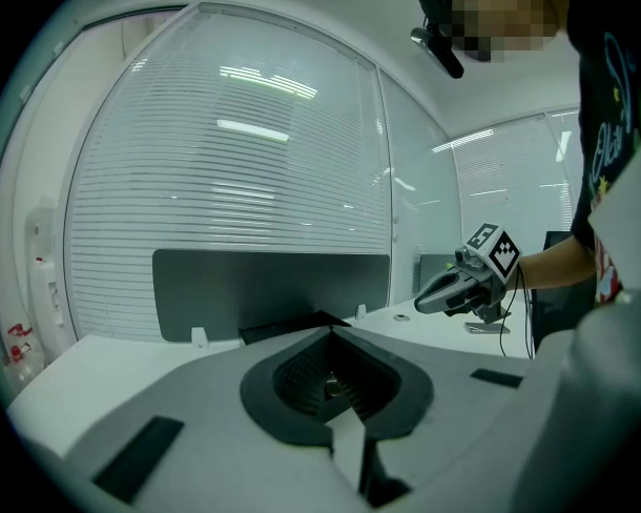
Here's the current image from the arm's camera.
(1) Tell me the depth offset from the grey partition screen located at [262, 289] to pixel [432, 173]. I need it in cm. Round it.
Solution: around 54 cm
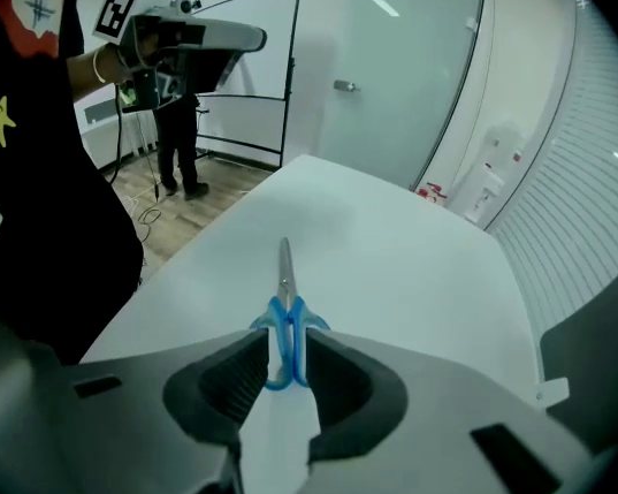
(2) Tell me the depth offset from pixel [348, 320] to pixel [384, 230]. I need it in cm. Round it.
Solution: around 11 cm
